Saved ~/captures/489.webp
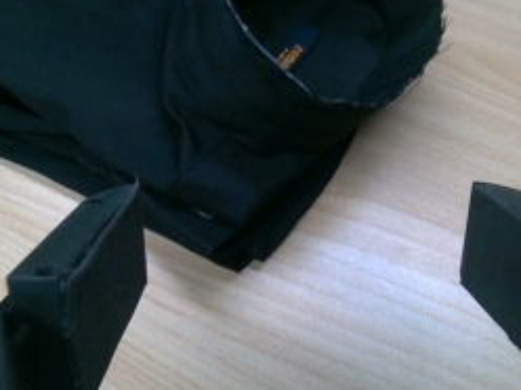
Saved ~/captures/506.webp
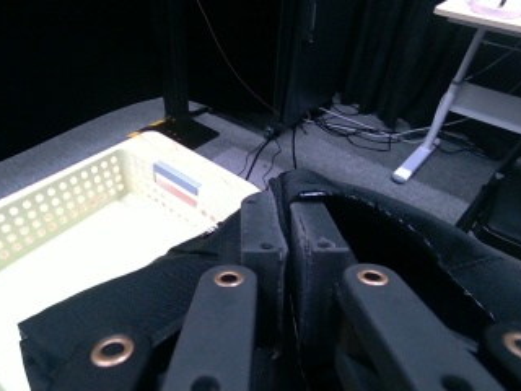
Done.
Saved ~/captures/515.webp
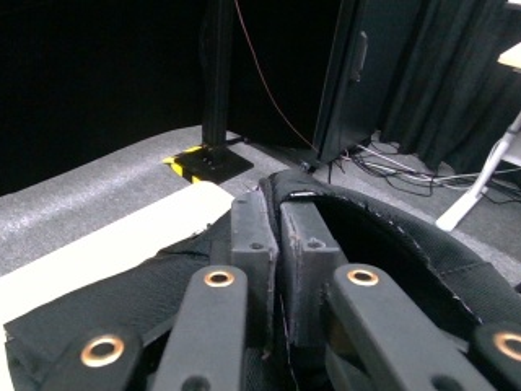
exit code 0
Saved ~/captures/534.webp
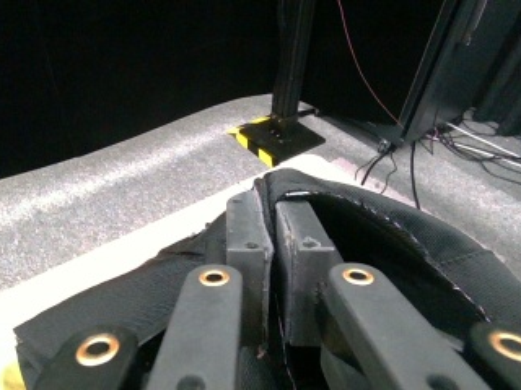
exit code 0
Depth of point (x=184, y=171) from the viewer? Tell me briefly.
Point (x=184, y=171) is at a depth of 147.7 cm.
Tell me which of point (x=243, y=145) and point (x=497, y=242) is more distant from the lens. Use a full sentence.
In terms of distance to the camera, between point (x=243, y=145) and point (x=497, y=242) the larger belongs to point (x=243, y=145).
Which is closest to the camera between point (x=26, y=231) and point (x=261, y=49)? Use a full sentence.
Weighing point (x=26, y=231) against point (x=261, y=49) for camera distance, the nearer is point (x=26, y=231).
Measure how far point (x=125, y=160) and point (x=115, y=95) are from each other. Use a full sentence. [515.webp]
Measured point to point, point (x=125, y=160) and point (x=115, y=95) are 43.6 cm apart.
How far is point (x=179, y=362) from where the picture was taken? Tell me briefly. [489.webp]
Point (x=179, y=362) is at a depth of 15.1 cm.
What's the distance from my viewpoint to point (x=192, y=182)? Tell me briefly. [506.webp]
Point (x=192, y=182) is at a depth of 42.7 cm.
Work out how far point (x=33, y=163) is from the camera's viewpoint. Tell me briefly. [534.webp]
Point (x=33, y=163) is at a depth of 118.3 cm.
